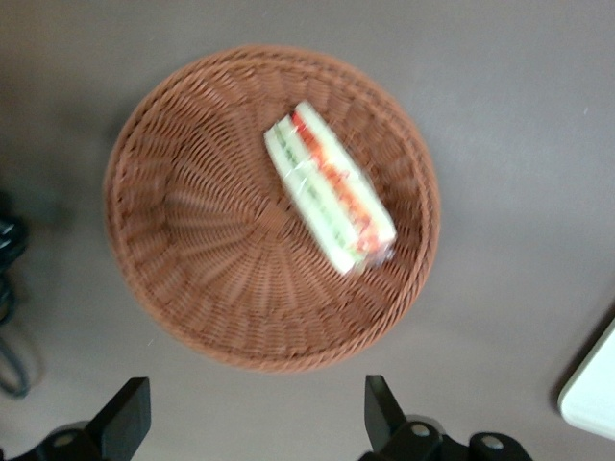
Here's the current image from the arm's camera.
* **distance between the round reddish-brown woven wicker basket located at x=192, y=240 and the spot at pixel x=592, y=177:** 15.6 in
* **farther target (the spot at pixel x=448, y=20, the spot at pixel x=300, y=394):** The spot at pixel x=300, y=394
* **the spot at pixel x=448, y=20 to the spot at pixel x=115, y=327 straight line:** 18.2 in
* **depth to the round reddish-brown woven wicker basket located at x=192, y=240:** 14.6 in
* **the spot at pixel x=246, y=312 camera distance:** 15.5 in
